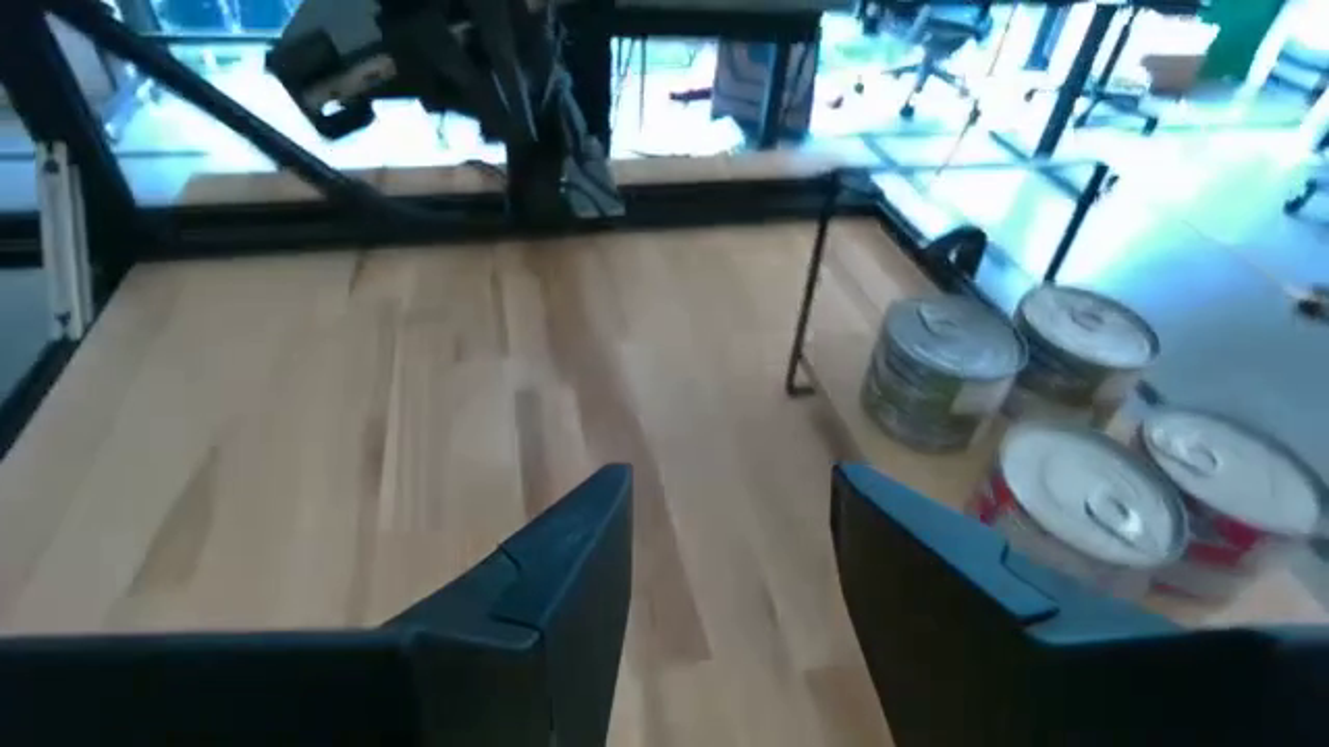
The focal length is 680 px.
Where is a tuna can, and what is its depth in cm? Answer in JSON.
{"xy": [947, 353], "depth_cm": 39.1}
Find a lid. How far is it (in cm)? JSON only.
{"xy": [1101, 501], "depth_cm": 31.7}
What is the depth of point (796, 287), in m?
0.64
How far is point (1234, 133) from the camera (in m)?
3.56
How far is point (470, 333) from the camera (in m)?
0.55
